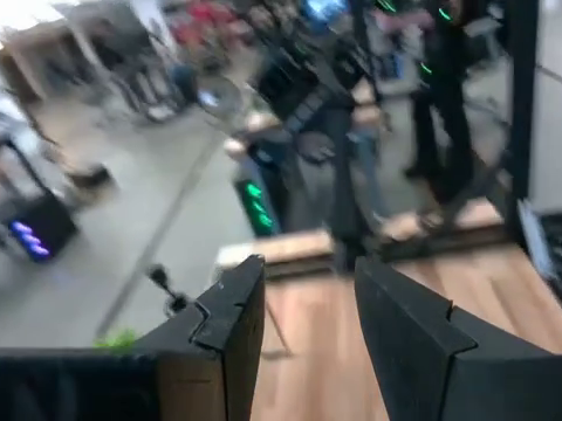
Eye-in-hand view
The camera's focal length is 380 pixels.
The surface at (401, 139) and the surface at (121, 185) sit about 3.09m from each other.
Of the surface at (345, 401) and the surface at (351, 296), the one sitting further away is the surface at (351, 296).
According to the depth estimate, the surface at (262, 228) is 2.49m from the camera.
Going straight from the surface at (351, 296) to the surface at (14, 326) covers 2.73m.
